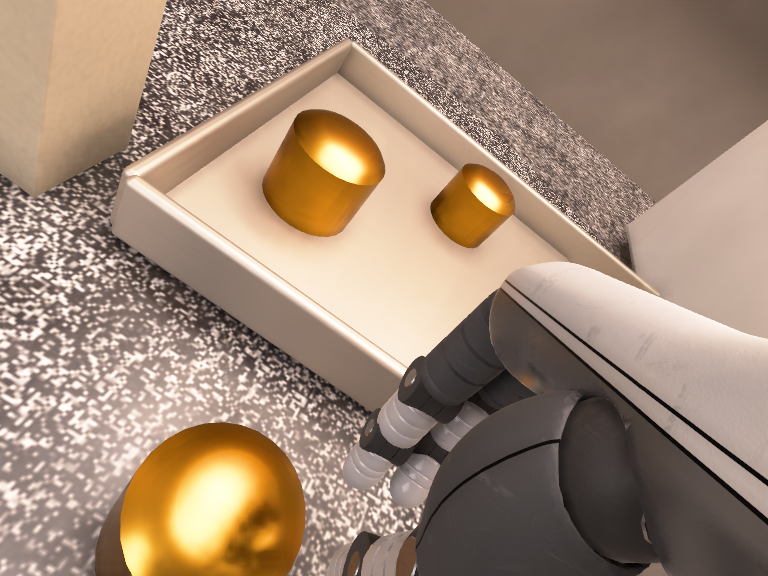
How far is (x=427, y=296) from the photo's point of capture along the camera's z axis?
463 mm

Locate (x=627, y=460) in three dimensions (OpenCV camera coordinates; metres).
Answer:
(0.044, 0.031, 0.088)

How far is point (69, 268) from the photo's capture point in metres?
0.304

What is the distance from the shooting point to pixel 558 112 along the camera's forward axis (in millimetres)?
1703

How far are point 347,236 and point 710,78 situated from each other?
1.614 metres

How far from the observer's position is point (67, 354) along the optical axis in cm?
27.6

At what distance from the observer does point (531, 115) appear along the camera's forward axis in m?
1.037

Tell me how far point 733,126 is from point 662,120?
210mm

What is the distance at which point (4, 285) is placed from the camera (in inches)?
10.95

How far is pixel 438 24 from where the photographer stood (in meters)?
1.044

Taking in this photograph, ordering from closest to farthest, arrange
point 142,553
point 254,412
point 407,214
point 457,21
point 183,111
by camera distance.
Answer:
point 142,553 < point 254,412 < point 183,111 < point 407,214 < point 457,21

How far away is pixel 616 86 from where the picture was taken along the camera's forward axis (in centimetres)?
160.4

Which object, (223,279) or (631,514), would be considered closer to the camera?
(631,514)

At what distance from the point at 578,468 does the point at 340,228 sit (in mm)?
360

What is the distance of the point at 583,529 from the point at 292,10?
760 mm

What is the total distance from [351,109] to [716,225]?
0.519 m

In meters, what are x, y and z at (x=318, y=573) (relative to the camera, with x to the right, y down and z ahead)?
(-0.038, 0.165, 0.282)

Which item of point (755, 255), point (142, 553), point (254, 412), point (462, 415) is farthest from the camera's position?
point (755, 255)

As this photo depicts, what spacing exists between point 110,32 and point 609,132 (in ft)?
5.724

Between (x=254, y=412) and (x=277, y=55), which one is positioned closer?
(x=254, y=412)

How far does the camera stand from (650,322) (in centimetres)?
10.2

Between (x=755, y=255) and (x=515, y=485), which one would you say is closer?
(x=515, y=485)

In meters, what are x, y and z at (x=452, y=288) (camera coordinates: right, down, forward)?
(0.069, 0.001, 0.493)
